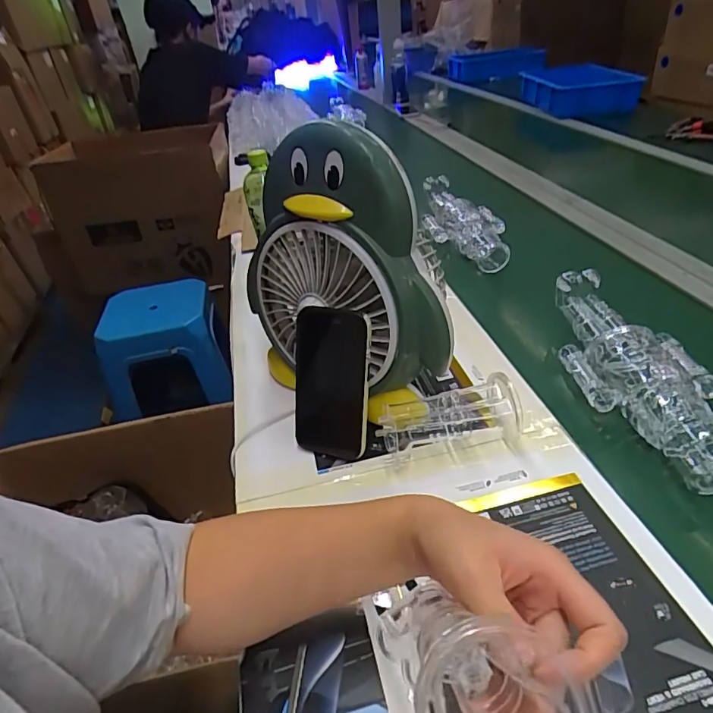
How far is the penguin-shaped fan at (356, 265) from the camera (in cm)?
51.1
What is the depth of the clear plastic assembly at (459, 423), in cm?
49.3
